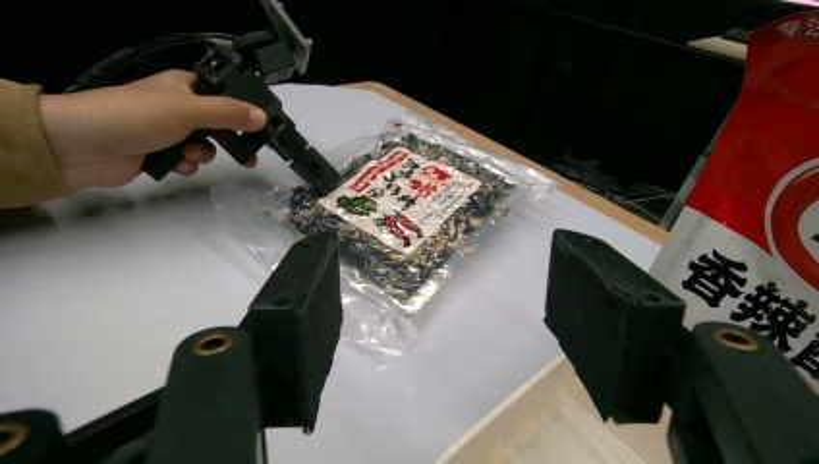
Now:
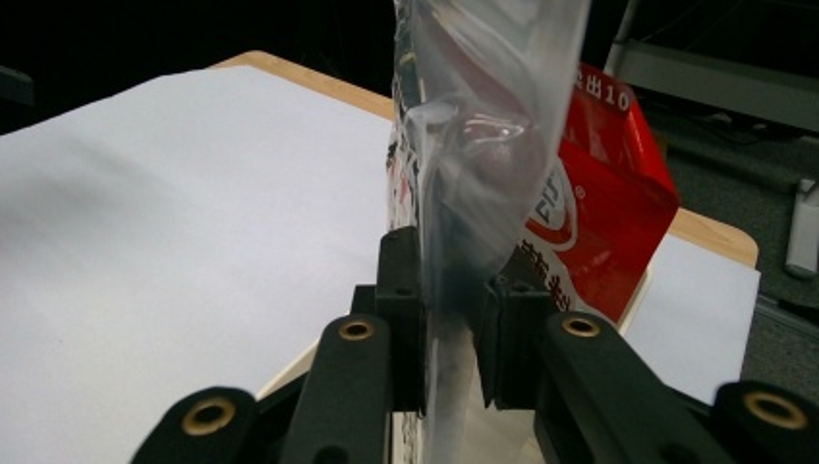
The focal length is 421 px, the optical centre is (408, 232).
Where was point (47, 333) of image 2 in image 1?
[149, 307]
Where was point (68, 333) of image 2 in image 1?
[172, 313]
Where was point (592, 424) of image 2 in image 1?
on the gripper
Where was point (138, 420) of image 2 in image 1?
hidden
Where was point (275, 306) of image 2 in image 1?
[411, 339]
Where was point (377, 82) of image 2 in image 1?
hidden
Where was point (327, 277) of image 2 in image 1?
[471, 319]
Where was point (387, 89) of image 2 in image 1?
hidden
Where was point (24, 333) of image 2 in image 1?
[124, 300]
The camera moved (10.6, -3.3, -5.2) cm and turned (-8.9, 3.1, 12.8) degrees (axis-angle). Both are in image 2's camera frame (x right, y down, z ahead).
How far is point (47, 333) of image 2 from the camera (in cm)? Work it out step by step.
In image 1: (149, 307)
Lens distortion: small
Without the rotation = (149, 307) rotated by (8.9, -3.1, -12.8) degrees = (140, 301)
Parallax in x = 140 − 47 = 93 px
Pixels from centre = 140 − 408 = -268 px
Depth = (focal length × move right − pixels from centre × move ahead) / parallax = (421 × 10.6 − (-268) × (-5.2)) / 93 = (4462.6 − 1393.6) / 93 = 3069 / 93 = 33.0 cm
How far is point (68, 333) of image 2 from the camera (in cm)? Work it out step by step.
In image 1: (172, 313)
Lens distortion: small
Without the rotation = (172, 313) rotated by (8.9, -3.1, -12.8) degrees = (165, 301)
Parallax in x = 165 − 68 = 97 px
Pixels from centre = 165 − 408 = -243 px
Depth = (focal length × move right − pixels from centre × move ahead) / parallax = (421 × 10.6 − (-243) × (-5.2)) / 97 = (4462.6 − 1263.6) / 97 = 3199 / 97 = 33.0 cm
